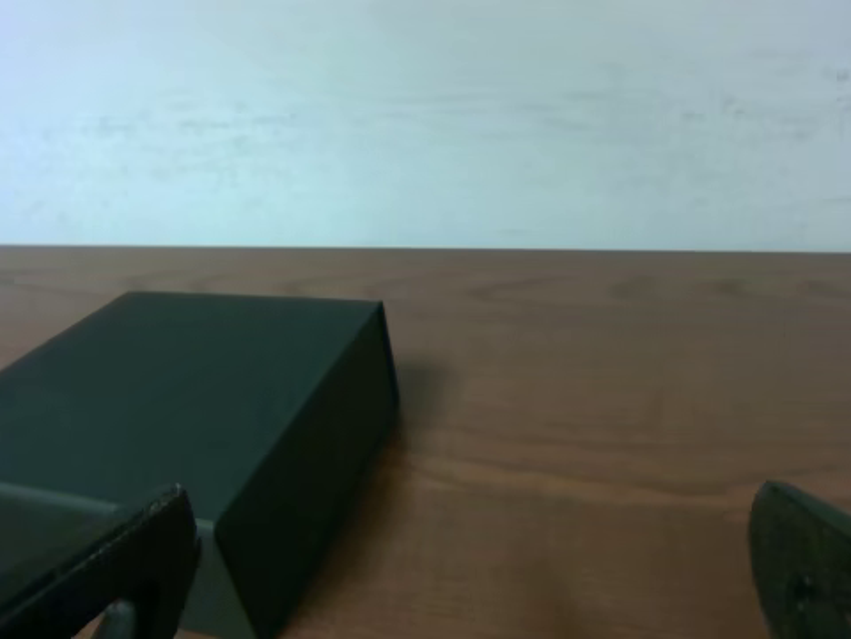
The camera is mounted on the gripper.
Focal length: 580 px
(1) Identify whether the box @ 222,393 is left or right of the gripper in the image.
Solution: Left.
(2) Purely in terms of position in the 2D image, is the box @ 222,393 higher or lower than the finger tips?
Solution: Higher.
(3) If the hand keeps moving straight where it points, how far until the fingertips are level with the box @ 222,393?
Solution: 178 mm.
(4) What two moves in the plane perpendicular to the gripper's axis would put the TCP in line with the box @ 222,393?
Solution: Left: 124 mm and down: 86 mm.
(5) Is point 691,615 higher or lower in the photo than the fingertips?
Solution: Lower.
